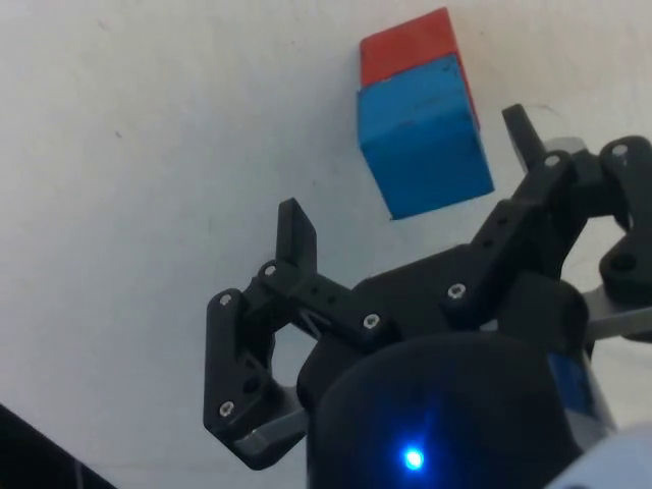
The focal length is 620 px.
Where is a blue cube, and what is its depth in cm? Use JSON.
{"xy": [418, 127], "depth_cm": 26.1}
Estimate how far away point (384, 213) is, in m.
0.42
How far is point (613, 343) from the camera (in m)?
0.51
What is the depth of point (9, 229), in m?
0.44
